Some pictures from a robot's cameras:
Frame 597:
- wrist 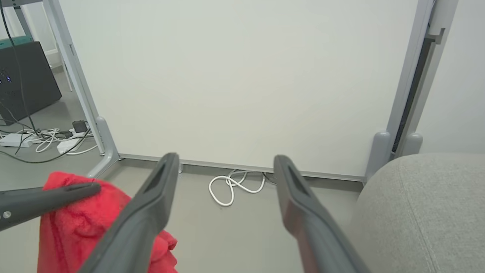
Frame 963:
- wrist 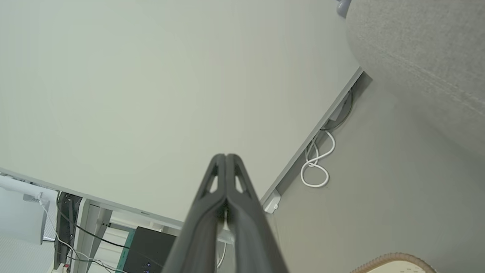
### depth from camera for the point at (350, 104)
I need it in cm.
84.0 centimetres

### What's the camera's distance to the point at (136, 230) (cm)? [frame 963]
207.1 centimetres

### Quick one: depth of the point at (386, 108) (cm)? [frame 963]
70.4 centimetres

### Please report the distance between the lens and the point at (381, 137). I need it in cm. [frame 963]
68.2 centimetres

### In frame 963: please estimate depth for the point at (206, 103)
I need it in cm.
76.5 centimetres

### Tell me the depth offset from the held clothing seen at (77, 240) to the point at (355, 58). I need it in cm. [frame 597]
43.9 centimetres

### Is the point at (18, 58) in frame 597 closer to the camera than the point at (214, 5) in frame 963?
nope

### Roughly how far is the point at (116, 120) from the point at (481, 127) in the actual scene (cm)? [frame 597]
112.3 centimetres

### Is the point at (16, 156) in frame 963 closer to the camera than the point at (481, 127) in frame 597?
nope

